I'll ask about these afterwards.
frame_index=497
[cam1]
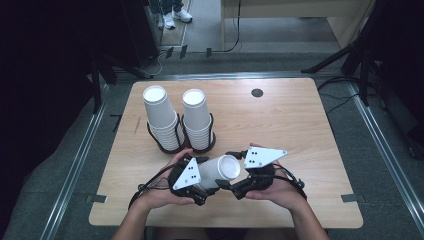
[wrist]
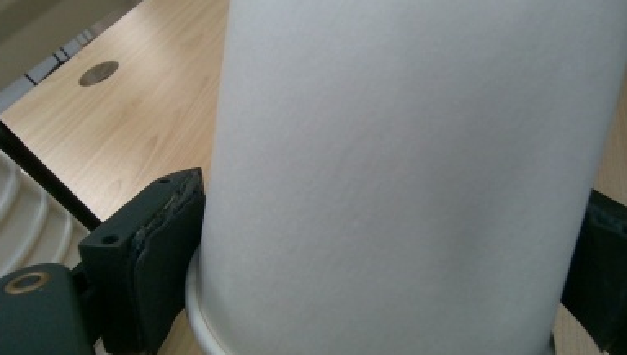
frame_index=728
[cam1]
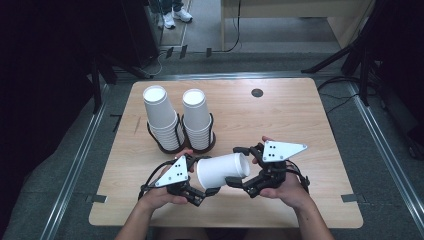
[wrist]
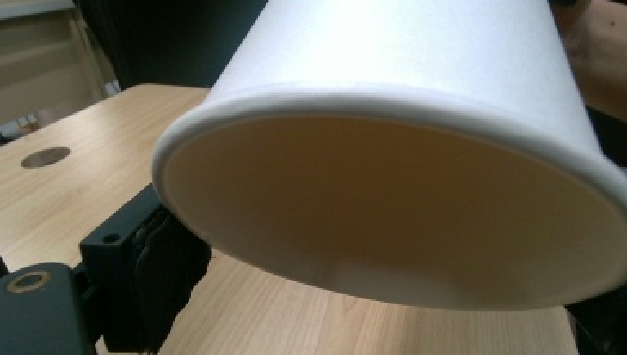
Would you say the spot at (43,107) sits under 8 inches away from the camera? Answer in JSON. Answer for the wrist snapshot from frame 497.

{"result": false}

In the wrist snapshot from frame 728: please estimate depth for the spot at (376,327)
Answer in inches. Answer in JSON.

{"result_in": 8.3}

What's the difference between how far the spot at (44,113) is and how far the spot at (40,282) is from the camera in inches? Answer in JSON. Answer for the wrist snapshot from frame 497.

{"result_in": 12.7}

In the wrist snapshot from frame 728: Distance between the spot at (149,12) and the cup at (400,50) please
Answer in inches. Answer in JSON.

{"result_in": 54.0}

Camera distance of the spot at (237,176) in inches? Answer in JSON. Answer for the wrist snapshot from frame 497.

{"result_in": 2.5}

